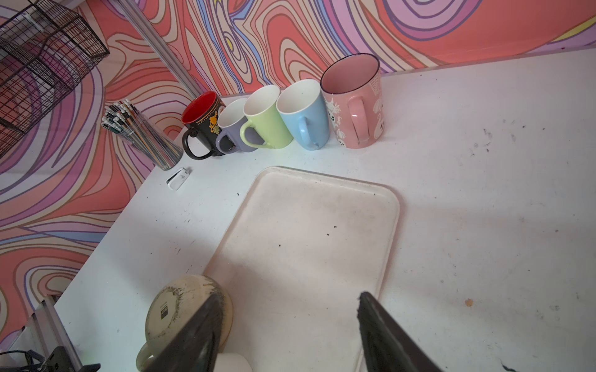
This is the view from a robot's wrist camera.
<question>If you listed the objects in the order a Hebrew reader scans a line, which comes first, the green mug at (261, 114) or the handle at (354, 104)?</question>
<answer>The handle</answer>
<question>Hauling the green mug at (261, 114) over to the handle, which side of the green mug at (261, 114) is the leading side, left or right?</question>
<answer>Right</answer>
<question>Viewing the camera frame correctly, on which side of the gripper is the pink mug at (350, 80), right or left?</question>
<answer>Right</answer>
